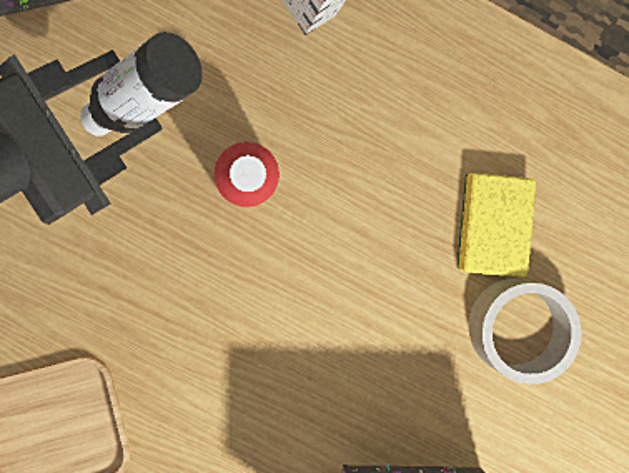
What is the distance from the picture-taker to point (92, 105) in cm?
73.0

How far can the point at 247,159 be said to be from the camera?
76.5cm

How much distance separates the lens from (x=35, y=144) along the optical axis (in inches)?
25.22

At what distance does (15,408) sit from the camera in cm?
87.3

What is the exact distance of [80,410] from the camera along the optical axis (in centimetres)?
87.9

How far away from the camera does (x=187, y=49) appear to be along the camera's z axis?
0.710m

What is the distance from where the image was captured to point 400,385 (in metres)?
0.914

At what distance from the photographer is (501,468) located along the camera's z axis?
928 millimetres

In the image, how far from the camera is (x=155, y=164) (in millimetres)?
877
